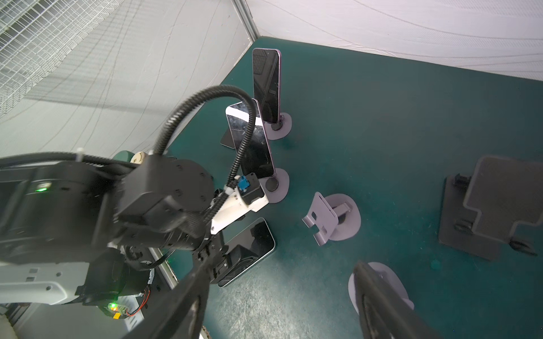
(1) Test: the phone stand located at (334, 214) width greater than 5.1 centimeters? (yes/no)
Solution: yes
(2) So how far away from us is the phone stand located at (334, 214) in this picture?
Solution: 29.0 centimeters
